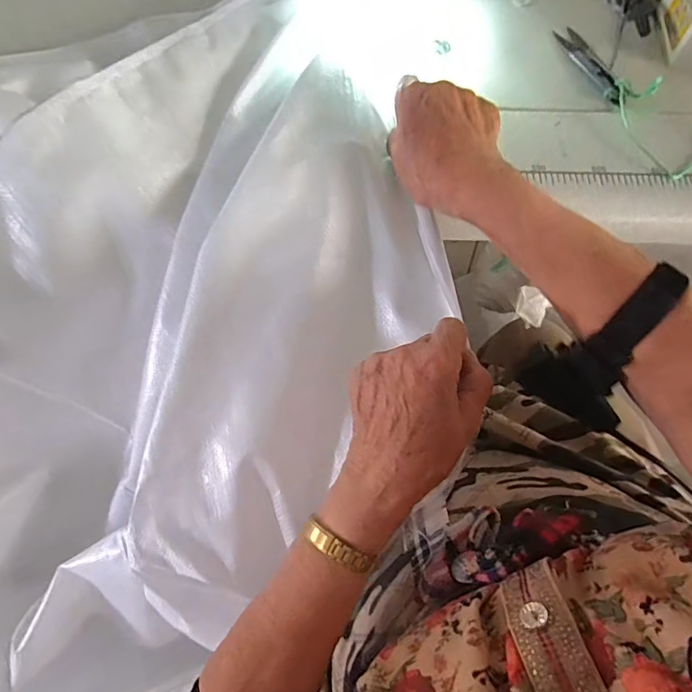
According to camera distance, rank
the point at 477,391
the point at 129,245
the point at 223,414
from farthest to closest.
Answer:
the point at 129,245, the point at 223,414, the point at 477,391

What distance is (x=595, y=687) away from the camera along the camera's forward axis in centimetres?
18.8

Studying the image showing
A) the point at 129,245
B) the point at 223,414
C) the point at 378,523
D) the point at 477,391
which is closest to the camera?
the point at 378,523

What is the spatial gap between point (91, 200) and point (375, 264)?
0.211 metres

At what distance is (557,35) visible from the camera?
0.429 metres

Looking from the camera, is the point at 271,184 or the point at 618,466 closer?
the point at 271,184

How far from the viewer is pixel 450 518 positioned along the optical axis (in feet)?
1.174

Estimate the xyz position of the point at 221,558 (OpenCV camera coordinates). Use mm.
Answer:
(-88, 152, 346)

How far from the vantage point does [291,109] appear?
36.1 centimetres

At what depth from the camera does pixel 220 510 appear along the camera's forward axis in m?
0.341

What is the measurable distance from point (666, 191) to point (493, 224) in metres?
0.180

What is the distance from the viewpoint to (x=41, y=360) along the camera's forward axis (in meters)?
0.420

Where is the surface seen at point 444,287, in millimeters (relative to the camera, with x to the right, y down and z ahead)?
(70, -41, 335)

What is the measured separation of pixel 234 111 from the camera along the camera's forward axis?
368mm

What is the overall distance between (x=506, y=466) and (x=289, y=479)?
0.650ft

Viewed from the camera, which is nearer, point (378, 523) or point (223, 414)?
point (378, 523)

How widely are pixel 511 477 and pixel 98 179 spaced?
0.386 meters

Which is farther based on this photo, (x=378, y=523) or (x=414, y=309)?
(x=414, y=309)

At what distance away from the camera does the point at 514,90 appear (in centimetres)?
41.7

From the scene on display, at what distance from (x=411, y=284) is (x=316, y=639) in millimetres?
231

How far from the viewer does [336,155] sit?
35.5cm

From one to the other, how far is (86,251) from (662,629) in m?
0.422

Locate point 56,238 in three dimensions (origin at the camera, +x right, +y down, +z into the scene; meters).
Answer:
(-0.210, -0.078, 0.372)
